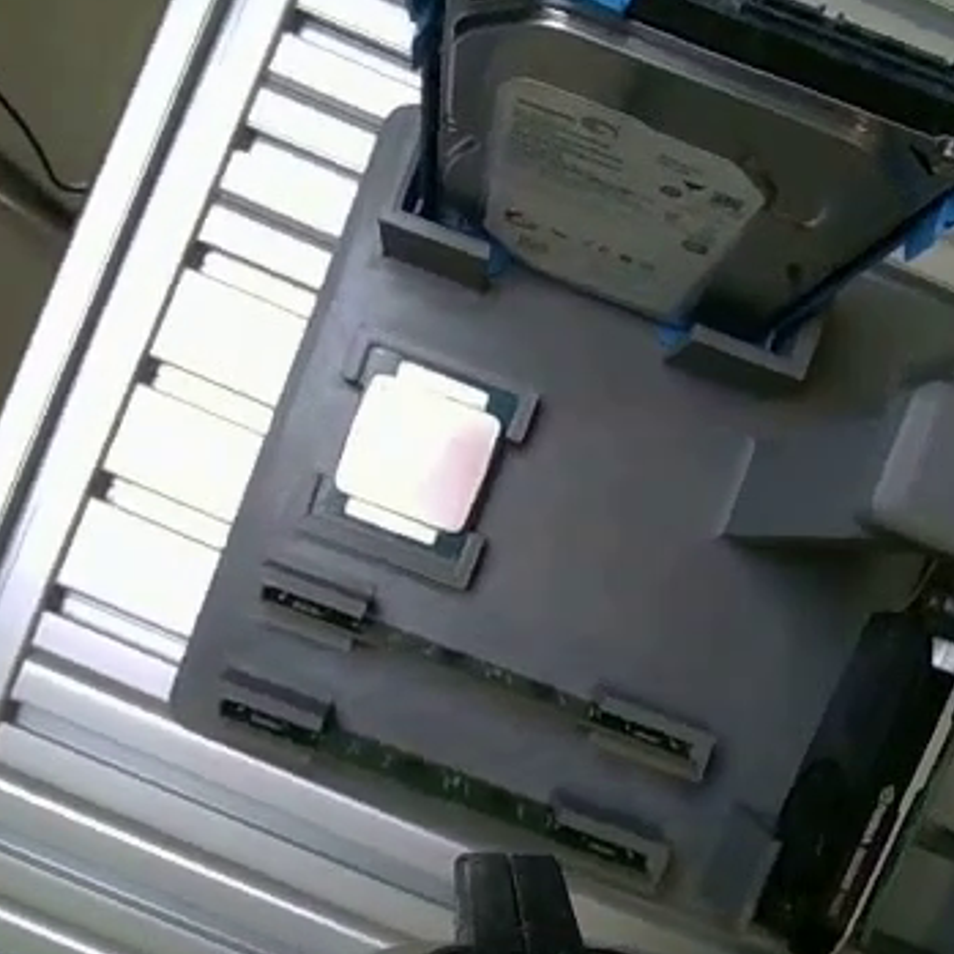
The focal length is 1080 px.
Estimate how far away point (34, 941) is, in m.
0.353
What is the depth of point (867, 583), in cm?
33.6
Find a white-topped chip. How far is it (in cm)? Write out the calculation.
Pixel: (419, 446)
Edge pixels: (351, 428), (488, 475)
Size in pixels = sqrt((488 - 351)^2 + (475 - 428)^2) = 145 px
Actual size ≈ 4.3 cm
Depth = focal length * actual size / size in pixels = 1080 * 4.3 / 145 = 32.0 cm
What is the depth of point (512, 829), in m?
0.344
